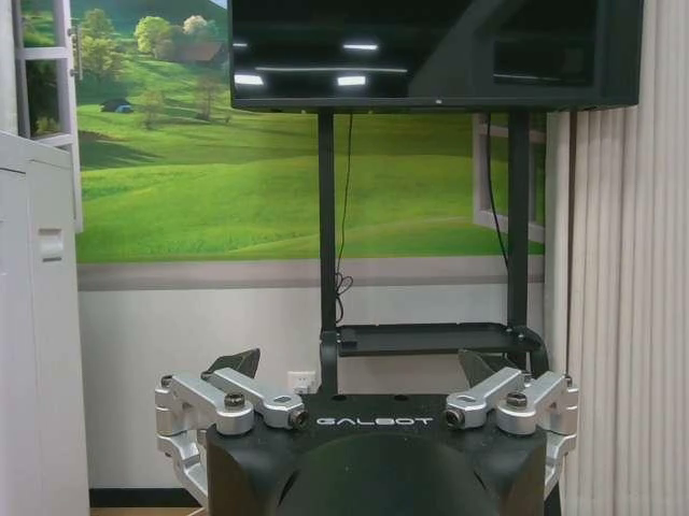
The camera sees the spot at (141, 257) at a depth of 1.3 m.
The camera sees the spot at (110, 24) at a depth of 1.2 m.
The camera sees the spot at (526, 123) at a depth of 1.1 m.
